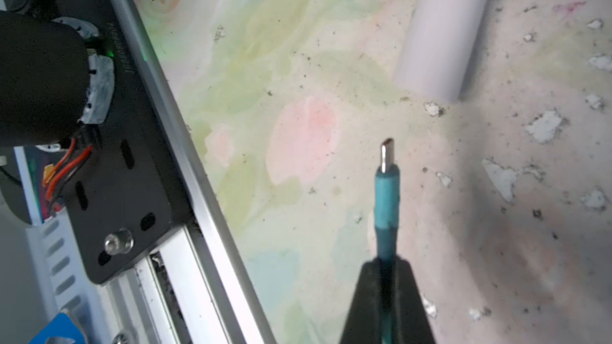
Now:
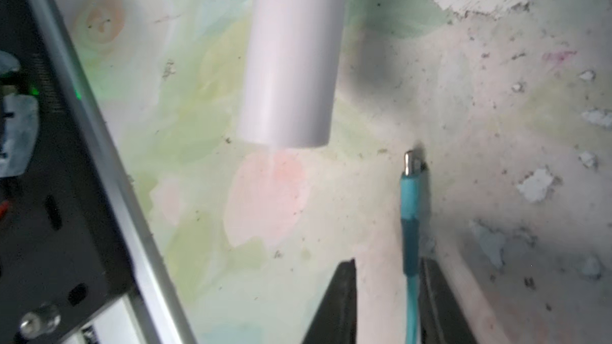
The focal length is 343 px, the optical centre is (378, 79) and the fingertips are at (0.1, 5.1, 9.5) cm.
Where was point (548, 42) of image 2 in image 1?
out of view
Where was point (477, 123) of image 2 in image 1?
[491, 71]
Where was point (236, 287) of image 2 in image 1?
[277, 219]
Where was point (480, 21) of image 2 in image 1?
out of view
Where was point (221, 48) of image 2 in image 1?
[262, 13]
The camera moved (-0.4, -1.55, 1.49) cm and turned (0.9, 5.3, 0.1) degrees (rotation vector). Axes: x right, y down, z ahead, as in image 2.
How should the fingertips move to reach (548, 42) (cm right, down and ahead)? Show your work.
In image 1: out of view, so can't triangulate
Estimated depth ≈ 12.0 cm
Right of the camera = (x - centre x) × depth / focal length = (548 - 378) × 12.0 / 343 = 5.9 cm
Down from the camera = (y - centre y) × depth / focal length = (42 - 79) × 12.0 / 343 = -1.3 cm
From the fingertips = (right, down, depth) - fingertips = (5.9, -1.3, 12.0) - (0.1, 5.1, 9.5) = (5.8, -6.4, 2.5) cm
If I closed now, would that point be between the fingertips? no
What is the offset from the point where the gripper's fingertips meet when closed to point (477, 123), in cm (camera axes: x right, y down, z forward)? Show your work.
In image 1: (491, 71)
Lens distortion: small, but non-square pixels can throw off triangulation
Estimated depth ≈ 12.3 cm
Right of the camera ≈ 3.6 cm
Down from the camera ≈ 1.4 cm
From the fingertips = (right, down, depth) - fingertips = (3.6, 1.4, 12.3) - (0.1, 5.1, 9.5) = (3.5, -3.7, 2.8) cm
If I closed now, would that point be between the fingertips? no
